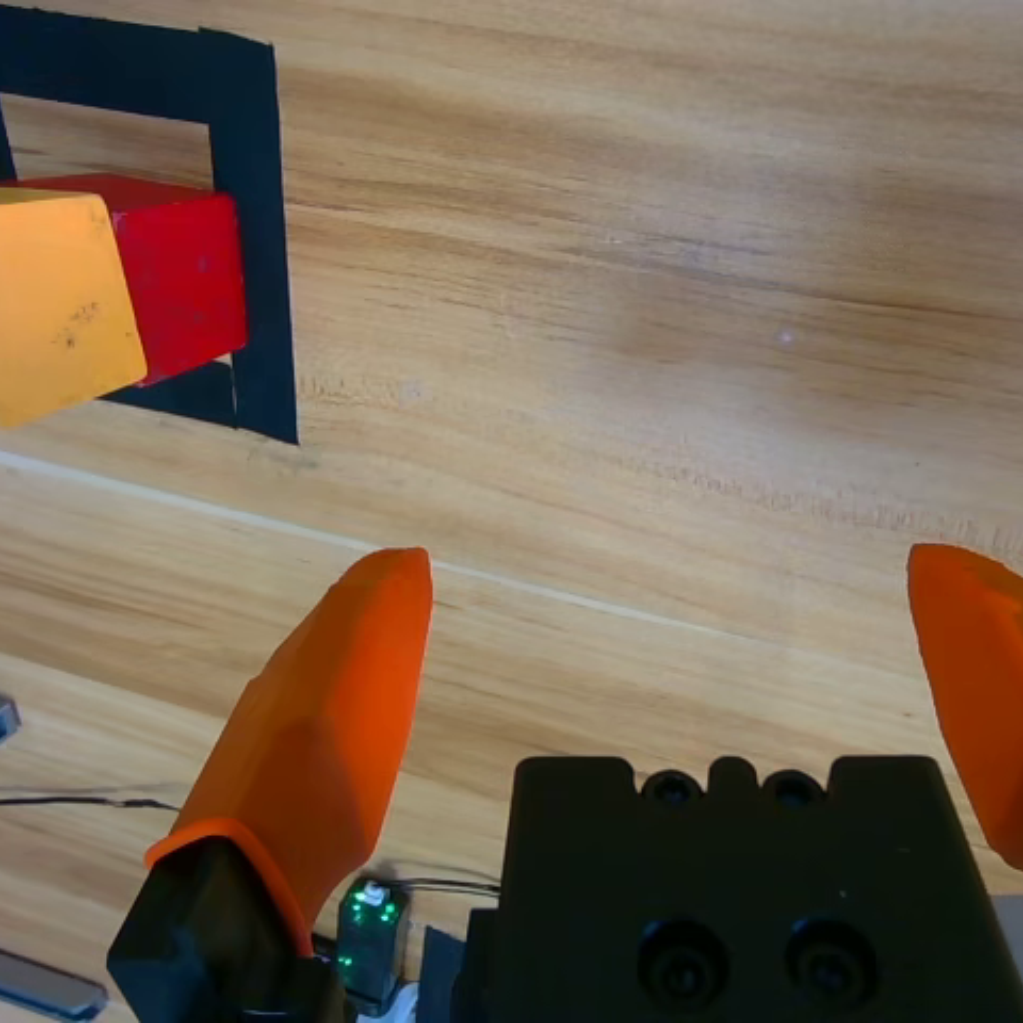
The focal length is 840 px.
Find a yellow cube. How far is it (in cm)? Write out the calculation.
Position in the image: (47, 339)
Edges: (51, 192), (51, 412)
Size in pixels = 412 − 192 = 220 px
True size ≈ 4.3 cm
Distance from the camera = focal length × true size ÷ size in pixels = 840 × 4.3 ÷ 220 = 16.4 cm
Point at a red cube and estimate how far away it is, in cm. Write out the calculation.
Position in the image: (175, 229)
Edges: (114, 175), (225, 354)
Size in pixels = √((225 − 114)² + (354 − 175)²) = 211 px
True size ≈ 5.1 cm
Distance from the camera = focal length × true size ÷ size in pixels = 840 × 5.1 ÷ 211 = 20.3 cm
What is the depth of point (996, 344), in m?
0.18
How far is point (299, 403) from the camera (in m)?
0.24
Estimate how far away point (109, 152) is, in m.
0.22
